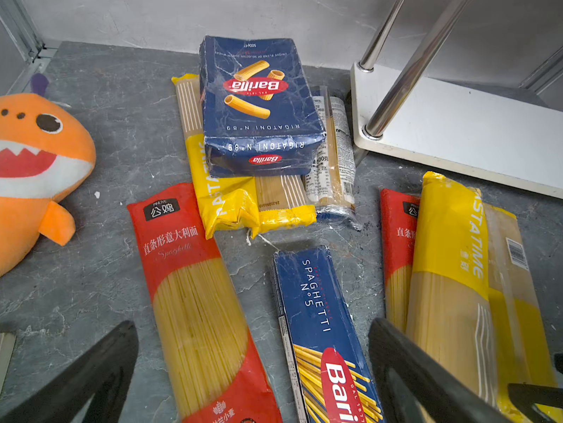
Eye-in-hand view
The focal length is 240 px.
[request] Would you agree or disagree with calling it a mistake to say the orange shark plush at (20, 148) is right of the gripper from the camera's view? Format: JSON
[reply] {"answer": "agree"}
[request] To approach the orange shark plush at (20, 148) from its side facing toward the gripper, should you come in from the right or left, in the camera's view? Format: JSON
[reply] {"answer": "right"}
